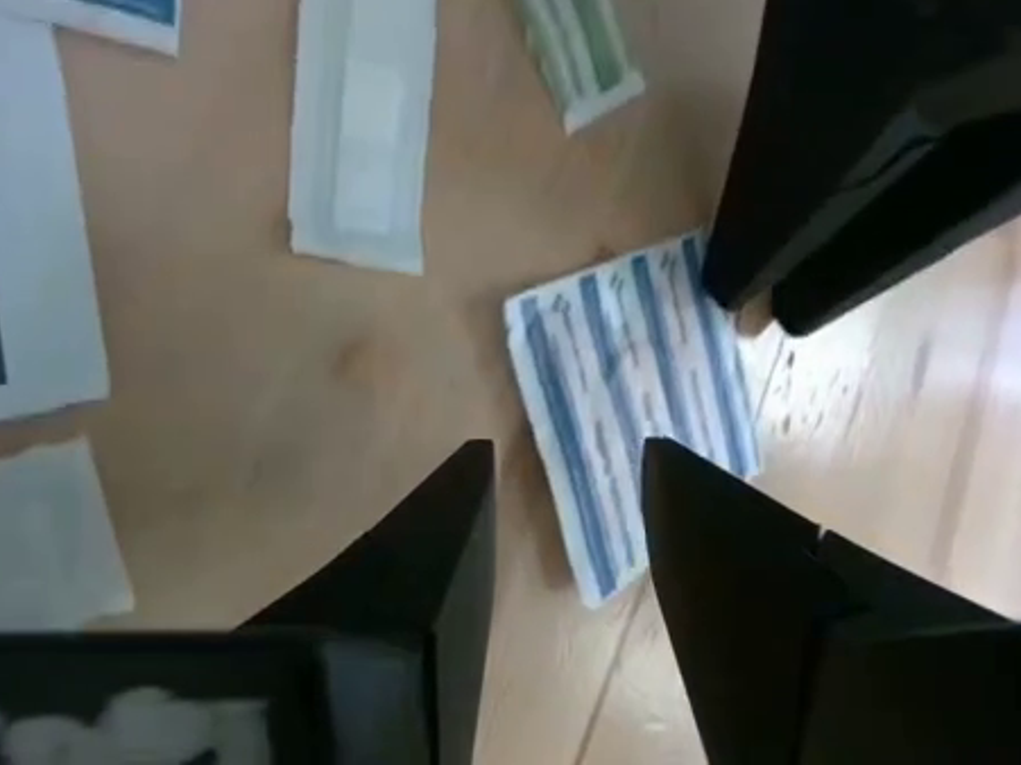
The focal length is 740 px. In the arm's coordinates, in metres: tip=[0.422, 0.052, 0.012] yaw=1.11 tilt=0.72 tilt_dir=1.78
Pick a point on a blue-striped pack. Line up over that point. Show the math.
Blue-striped pack: at (621, 333)
Where the gripper would land: (499, 465)
Gap right in the image ≈ 0.029 m
Gap up in the image ≈ 0.025 m
Image right, in the arm's axes = (cos(yaw), sin(yaw)) = (cos(1.11), sin(1.11)) = (0.445, 0.896)
Image up, in the arm's axes = (-sin(yaw), cos(yaw)) = (-0.896, 0.445)
Move = gap right × image right + gap up × image up = 0.029 × (0.445, 0.896) + 0.025 × (-0.896, 0.445) = (-0.009, 0.037) m
Goal = tip + move = (0.422, 0.052) + (-0.009, 0.037) = (0.413, 0.089) m
Length of the move = √((-0.009)² + 0.037²) = 0.038 m
Lined up already (within 0.02 m)? 0.038 ≥ 0.02, so no
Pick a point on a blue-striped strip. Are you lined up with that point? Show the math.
Blue-striped strip: at (542, 349)
Where the gripper would land: (499, 465)
Gap right in the image ≈ 0.009 m
Gap up in the image ≈ 0.020 m
Image right, in the arm's axes = (cos(yaw), sin(yaw)) = (cos(1.11), sin(1.11)) = (0.445, 0.896)
Image up, in the arm's axes = (-sin(yaw), cos(yaw)) = (-0.896, 0.445)
Move = gap right × image right + gap up × image up = 0.009 × (0.445, 0.896) + 0.020 × (-0.896, 0.445) = (-0.014, 0.017) m
Goal = tip + move = (0.422, 0.052) + (-0.014, 0.017) = (0.408, 0.069) m
Length of the move = √((-0.014)² + 0.017²) = 0.022 m
Lined up (within 0.02 m)? 0.022 ≥ 0.02, so no
